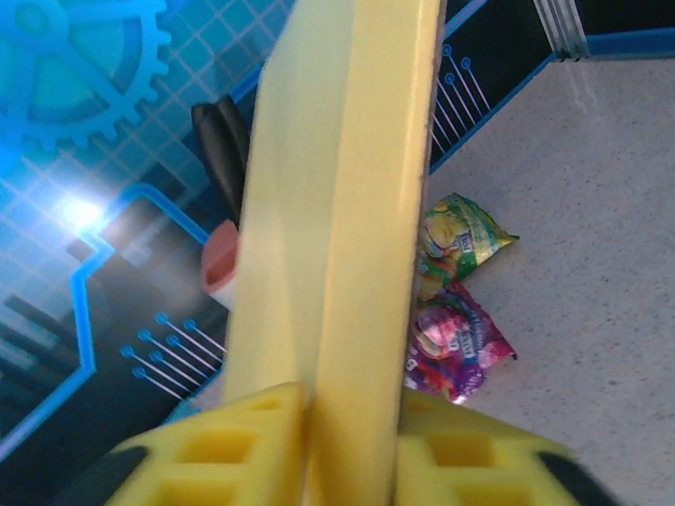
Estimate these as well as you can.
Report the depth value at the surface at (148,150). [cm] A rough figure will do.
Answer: about 56 cm
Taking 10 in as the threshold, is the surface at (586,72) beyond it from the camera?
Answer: yes
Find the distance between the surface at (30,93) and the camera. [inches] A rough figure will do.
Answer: about 19 in
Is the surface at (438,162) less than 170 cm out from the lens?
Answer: yes
